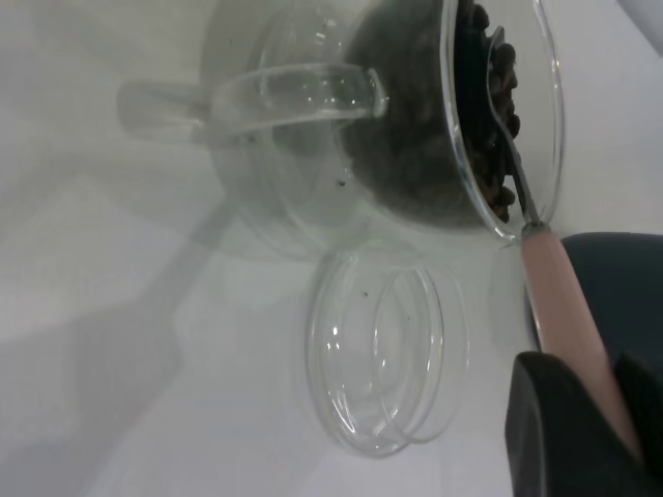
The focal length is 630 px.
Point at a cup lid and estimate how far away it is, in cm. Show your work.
Position in the image: (387, 347)
Endpoints: (382, 456), (391, 246)
Apparent size = √((391 - 382)² + (456 - 246)²) = 210 px
True size ≈ 9.4 cm
Distance from the camera = focal length · true size / apparent size = 630 · 9.4 / 210 = 28.2 cm
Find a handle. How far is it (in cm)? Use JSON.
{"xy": [162, 111], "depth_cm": 19.6}
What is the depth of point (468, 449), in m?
0.347
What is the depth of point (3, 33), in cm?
15.9
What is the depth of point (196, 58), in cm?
20.7
